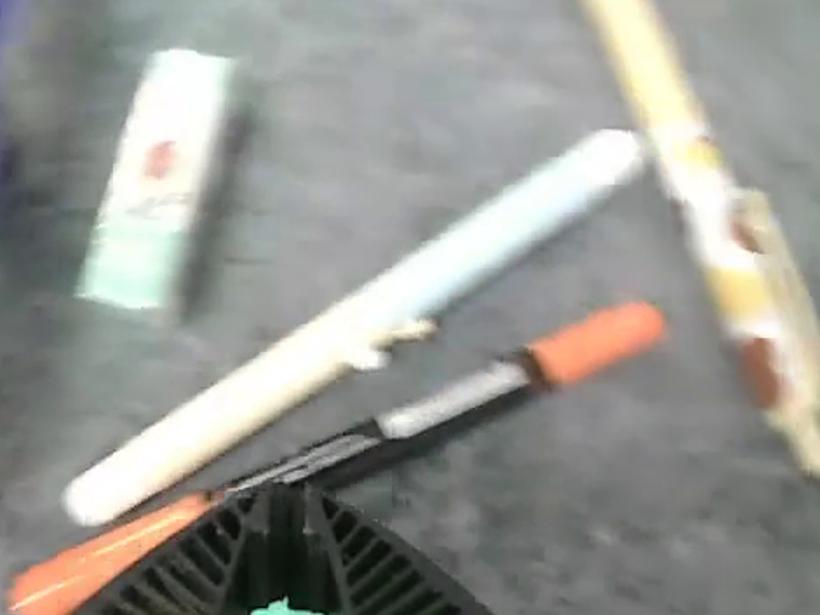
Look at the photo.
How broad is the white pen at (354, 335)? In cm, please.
I'd estimate 1.7cm.

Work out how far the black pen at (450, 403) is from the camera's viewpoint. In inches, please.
Around 6.2in.

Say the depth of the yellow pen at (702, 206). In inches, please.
6.5in, roughly.

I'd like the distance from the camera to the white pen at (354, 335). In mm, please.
About 163mm.

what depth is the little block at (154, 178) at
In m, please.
0.165m, roughly.

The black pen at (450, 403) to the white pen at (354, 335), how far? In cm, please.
Around 2.4cm, point to point.

